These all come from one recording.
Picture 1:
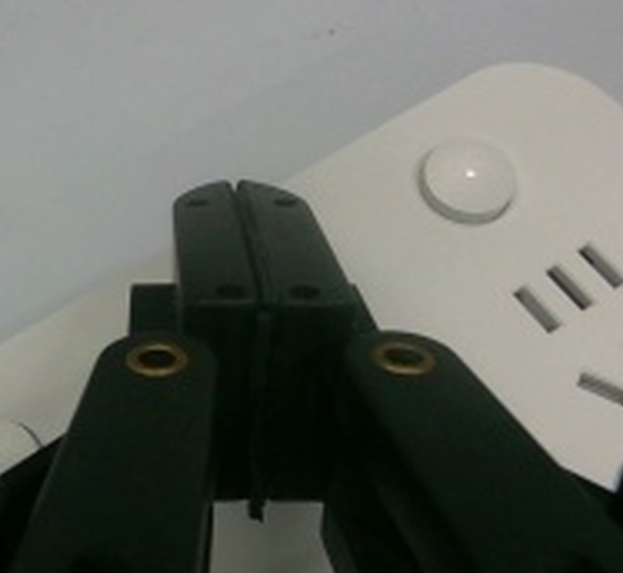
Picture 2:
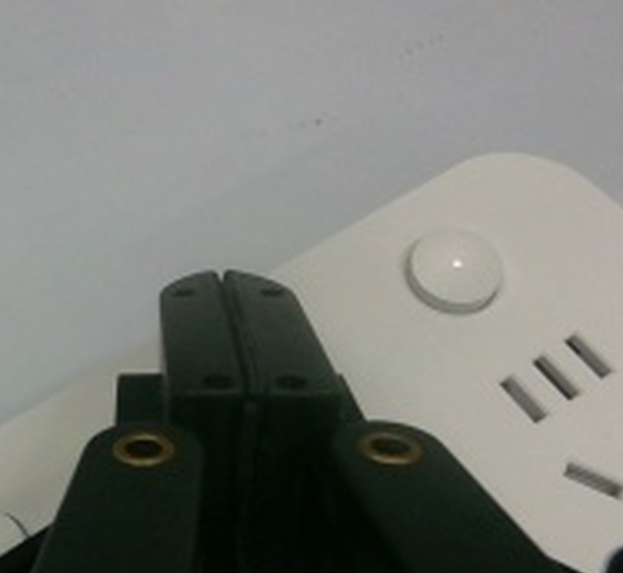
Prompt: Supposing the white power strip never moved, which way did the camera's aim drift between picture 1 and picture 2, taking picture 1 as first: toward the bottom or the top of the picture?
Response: The top

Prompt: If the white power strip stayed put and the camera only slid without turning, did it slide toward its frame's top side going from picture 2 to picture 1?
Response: No

